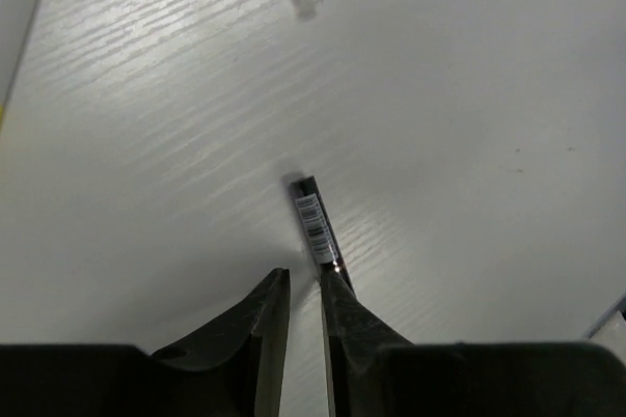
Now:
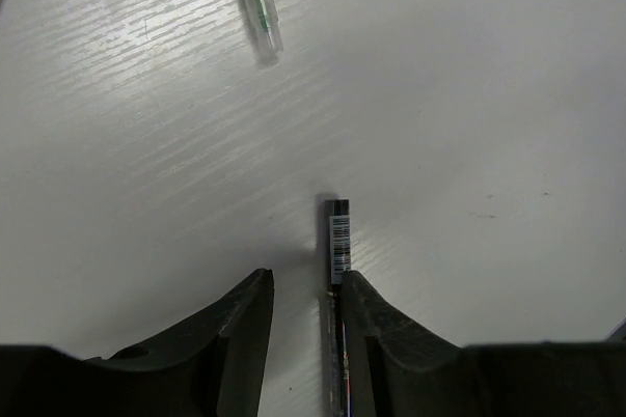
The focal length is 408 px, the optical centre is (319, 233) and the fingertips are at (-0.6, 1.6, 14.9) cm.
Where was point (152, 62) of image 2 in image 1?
[197, 15]
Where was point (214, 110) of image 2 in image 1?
[257, 64]
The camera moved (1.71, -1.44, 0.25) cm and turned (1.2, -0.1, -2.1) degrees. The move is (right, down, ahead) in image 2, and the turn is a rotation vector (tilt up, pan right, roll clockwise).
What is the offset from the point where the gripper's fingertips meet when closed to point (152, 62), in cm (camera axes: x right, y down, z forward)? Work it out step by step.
Same point in image 1: (197, 15)
Lens distortion: small
Without the rotation = (197, 15) rotated by (-1.2, 0.1, 2.1) degrees = (207, 22)
Parallax in x = 207 − 152 = 55 px
Pixels from centre = 207 − 319 = -112 px
Depth = (focal length × move right − pixels from centre × move ahead) / parallax = (408 × 1.71 − (-112) × 0.25) / 55 = (697.68 − (-28)) / 55 = 725.68 / 55 = 13.2 cm
Right of the camera = (x − centre x) × depth / focal length = (152 − 319) × 13.2 / 408 = -5.4 cm
Down from the camera = (y − centre y) × depth / focal length = (62 − 233) × 13.2 / 408 = -5.5 cm
Offset = (right, down, depth) − fingertips = (-5.4, -5.5, 13.2) − (-0.6, 1.6, 14.9) = (-4.8, -7.1, -1.7) cm
If I closed now, would that point be between the fingertips? no
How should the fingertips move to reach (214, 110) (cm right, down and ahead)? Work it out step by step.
Same point in image 1: (257, 64)
Lens distortion: small
Without the rotation = (257, 64) rotated by (-1.2, 0.1, 2.1) degrees = (264, 72)
Parallax in x = 264 − 214 = 50 px
Pixels from centre = 264 − 319 = -55 px
Depth = (focal length × move right − pixels from centre × move ahead) / parallax = (408 × 1.71 − (-55) × 0.25) / 50 = (697.68 − (-13.75)) / 50 = 711.43 / 50 = 14.2 cm
Right of the camera = (x − centre x) × depth / focal length = (214 − 319) × 14.2 / 408 = -3.7 cm
Down from the camera = (y − centre y) × depth / focal length = (110 − 233) × 14.2 / 408 = -4.3 cm
Offset = (right, down, depth) − fingertips = (-3.7, -4.3, 14.2) − (-0.6, 1.6, 14.9) = (-3.1, -5.9, -0.7) cm
If I closed now, would that point be between the fingertips? no
